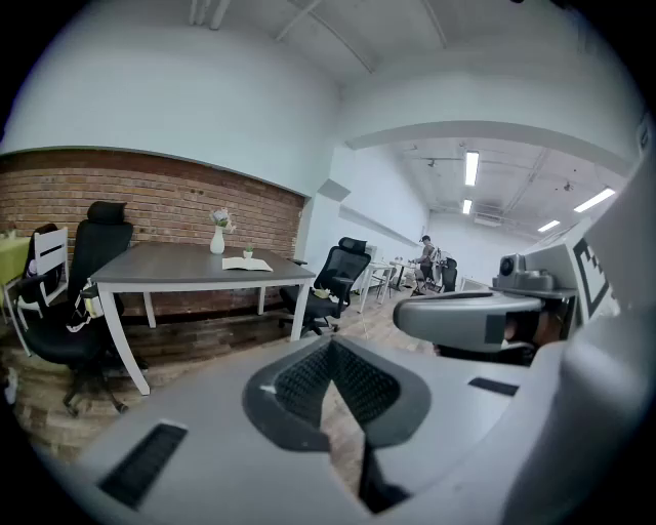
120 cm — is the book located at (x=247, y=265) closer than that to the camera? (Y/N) Y
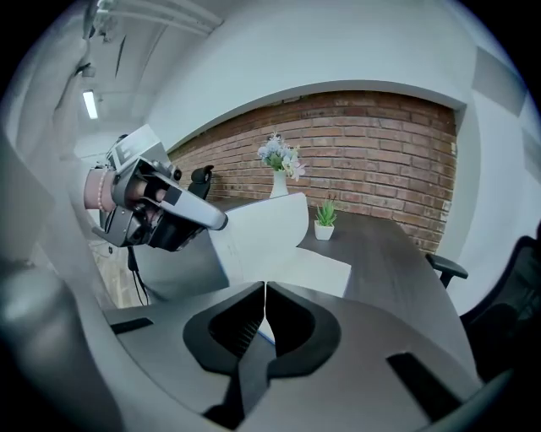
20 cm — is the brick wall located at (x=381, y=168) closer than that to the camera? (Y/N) N
